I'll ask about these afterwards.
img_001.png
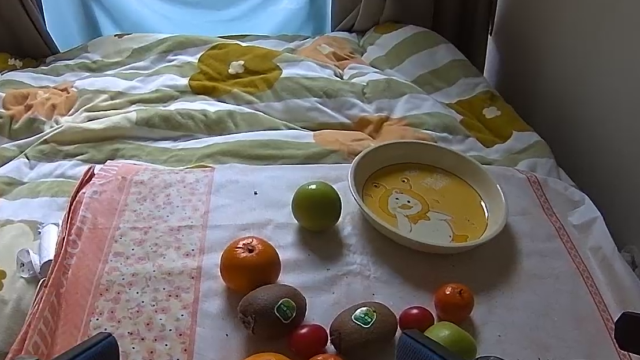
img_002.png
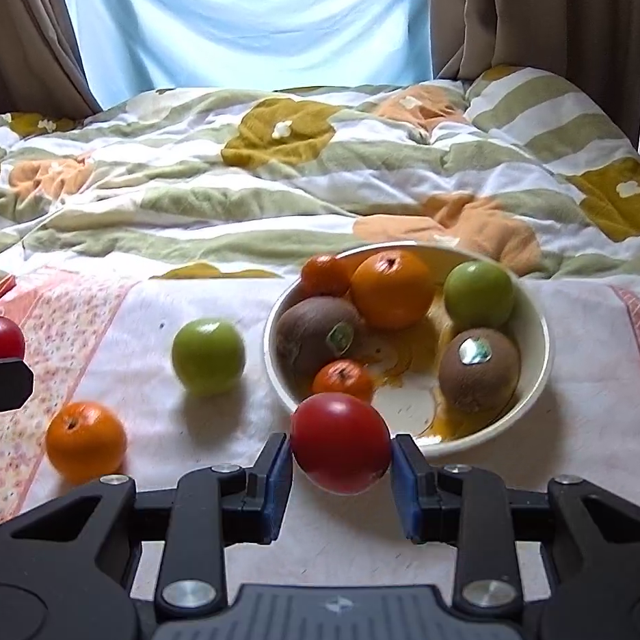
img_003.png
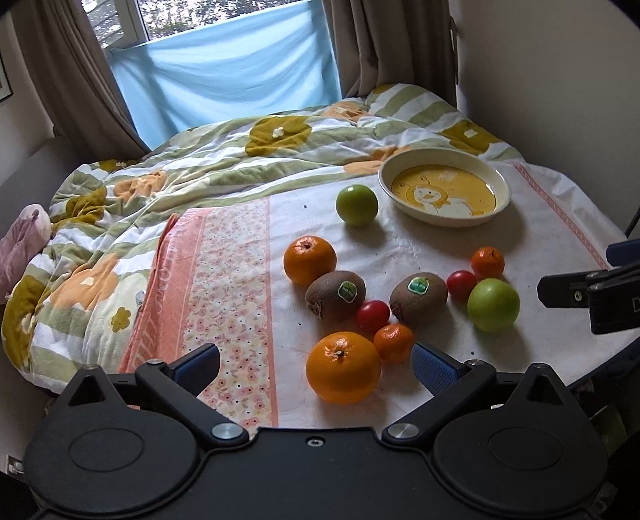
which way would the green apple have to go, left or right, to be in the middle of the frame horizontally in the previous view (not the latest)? Right.
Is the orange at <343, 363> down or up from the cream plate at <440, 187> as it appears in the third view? Down.
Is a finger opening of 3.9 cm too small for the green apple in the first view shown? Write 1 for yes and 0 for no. 1
